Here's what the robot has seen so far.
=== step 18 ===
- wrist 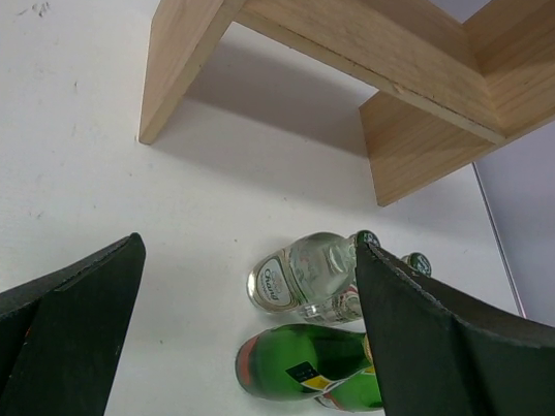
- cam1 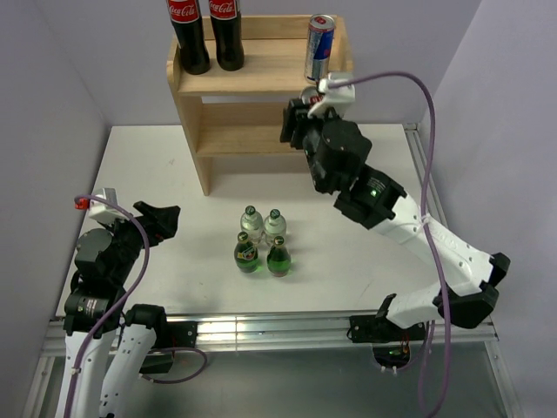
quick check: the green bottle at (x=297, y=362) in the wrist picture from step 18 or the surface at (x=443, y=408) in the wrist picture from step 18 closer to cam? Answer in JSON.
{"value": "surface at (x=443, y=408) in the wrist picture from step 18"}
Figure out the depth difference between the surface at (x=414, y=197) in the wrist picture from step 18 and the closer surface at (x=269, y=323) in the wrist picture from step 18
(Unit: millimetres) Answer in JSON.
{"value_mm": 262}
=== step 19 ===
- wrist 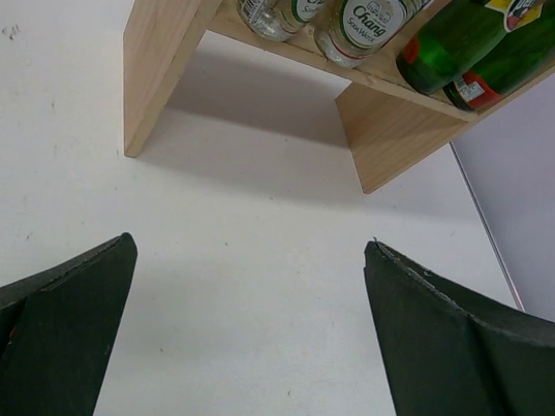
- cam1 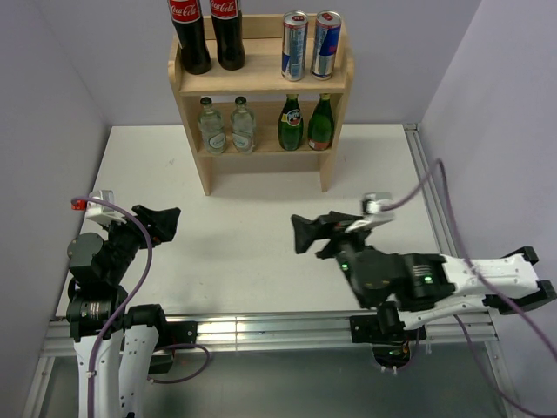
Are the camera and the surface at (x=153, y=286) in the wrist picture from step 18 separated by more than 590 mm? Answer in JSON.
{"value": false}
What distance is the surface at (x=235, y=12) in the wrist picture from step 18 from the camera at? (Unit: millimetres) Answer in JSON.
{"value_mm": 304}
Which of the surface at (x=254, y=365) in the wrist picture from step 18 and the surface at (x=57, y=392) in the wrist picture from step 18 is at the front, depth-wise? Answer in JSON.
{"value": "surface at (x=57, y=392) in the wrist picture from step 18"}
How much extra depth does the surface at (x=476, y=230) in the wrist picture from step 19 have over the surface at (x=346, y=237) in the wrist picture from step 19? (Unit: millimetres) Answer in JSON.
{"value_mm": 219}
